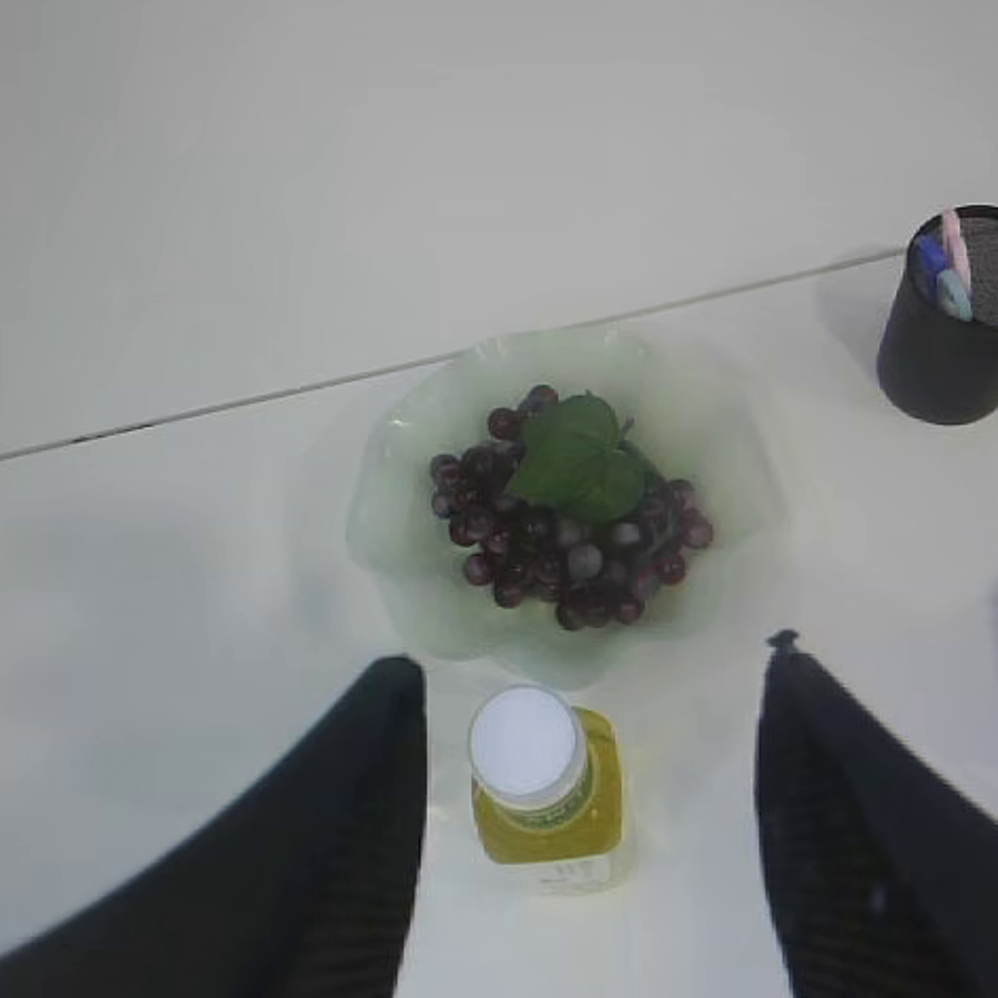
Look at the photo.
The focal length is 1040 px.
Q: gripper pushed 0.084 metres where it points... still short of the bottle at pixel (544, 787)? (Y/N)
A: Y
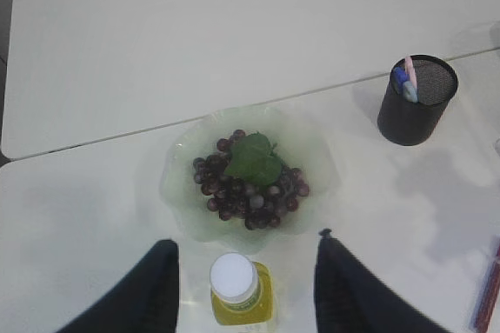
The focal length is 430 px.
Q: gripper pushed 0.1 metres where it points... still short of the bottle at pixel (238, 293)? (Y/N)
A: Y
